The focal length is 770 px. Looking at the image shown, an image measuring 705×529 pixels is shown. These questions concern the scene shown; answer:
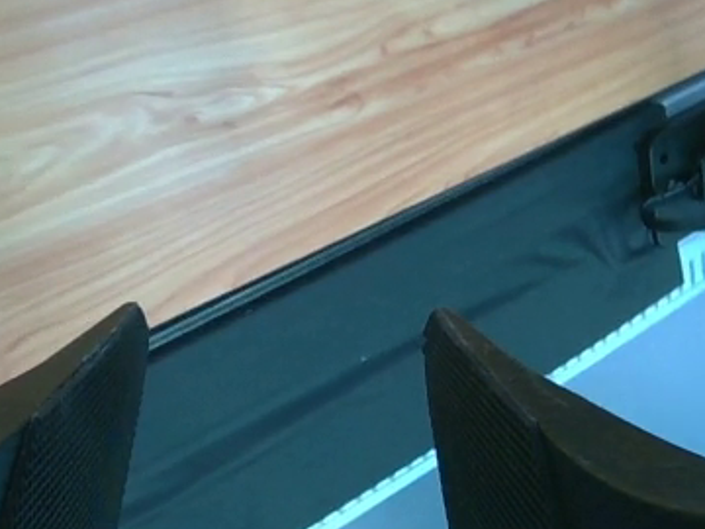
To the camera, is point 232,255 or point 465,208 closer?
point 232,255

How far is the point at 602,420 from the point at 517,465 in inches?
0.49

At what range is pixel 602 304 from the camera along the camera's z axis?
1.451ft

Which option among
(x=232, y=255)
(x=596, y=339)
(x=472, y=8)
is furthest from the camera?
(x=596, y=339)

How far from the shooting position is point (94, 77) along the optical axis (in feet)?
0.872

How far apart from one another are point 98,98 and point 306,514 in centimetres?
21.5

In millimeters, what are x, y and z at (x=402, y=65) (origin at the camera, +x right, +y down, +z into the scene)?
(22, -88, 335)

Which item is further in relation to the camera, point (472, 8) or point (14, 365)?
point (472, 8)

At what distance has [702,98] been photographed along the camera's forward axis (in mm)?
445

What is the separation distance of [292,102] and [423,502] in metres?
0.223

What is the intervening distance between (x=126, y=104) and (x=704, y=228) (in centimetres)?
33.7

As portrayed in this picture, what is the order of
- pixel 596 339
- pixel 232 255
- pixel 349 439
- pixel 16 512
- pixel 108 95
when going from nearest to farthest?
pixel 16 512
pixel 108 95
pixel 232 255
pixel 349 439
pixel 596 339

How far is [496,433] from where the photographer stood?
0.331 feet

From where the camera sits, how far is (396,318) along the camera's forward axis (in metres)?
0.368

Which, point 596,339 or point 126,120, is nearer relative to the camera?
point 126,120

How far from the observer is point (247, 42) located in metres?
0.294

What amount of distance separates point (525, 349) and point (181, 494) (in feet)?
0.642

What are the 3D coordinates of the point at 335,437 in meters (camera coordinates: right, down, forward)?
(-0.008, 0.081, 0.366)

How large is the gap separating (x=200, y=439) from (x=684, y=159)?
30.4cm

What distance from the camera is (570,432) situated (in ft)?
0.295

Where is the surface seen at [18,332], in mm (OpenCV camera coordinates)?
(-124, 25, 277)

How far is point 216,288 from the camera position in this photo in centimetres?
31.6

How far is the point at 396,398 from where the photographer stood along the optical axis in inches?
14.93
